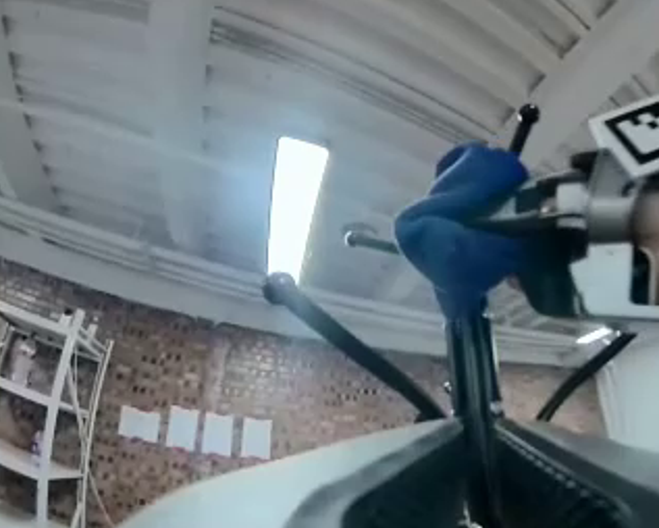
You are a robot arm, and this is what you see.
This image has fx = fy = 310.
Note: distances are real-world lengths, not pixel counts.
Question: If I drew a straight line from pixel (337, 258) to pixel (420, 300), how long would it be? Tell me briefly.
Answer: About 0.92 metres.

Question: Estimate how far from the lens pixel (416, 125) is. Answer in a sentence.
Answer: It's roughly 1.50 metres from the lens.

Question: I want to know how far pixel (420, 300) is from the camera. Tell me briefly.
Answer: Approximately 2.91 metres.

